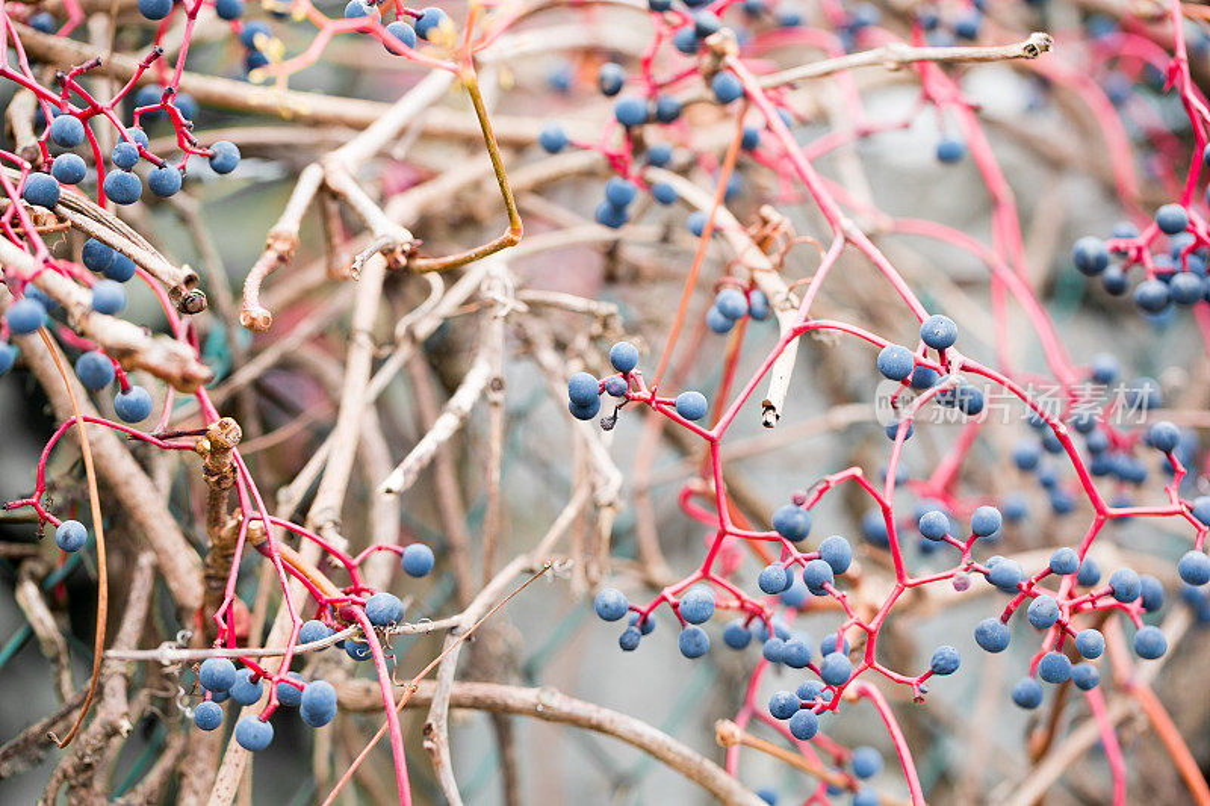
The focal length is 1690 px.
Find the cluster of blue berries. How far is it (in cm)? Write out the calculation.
Pixel: (294, 682)
Edge pixels: (200, 728), (433, 564)
Apparent span = sqrt((433 - 200)**2 + (728 - 564)**2) = 285 px
Real span ~ 6.0 cm
Depth = focal length * real span / apparent span = 1690 * 6.0 / 285 = 35.6 cm
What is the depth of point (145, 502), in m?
0.431
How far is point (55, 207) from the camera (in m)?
0.358
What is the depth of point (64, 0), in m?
0.468
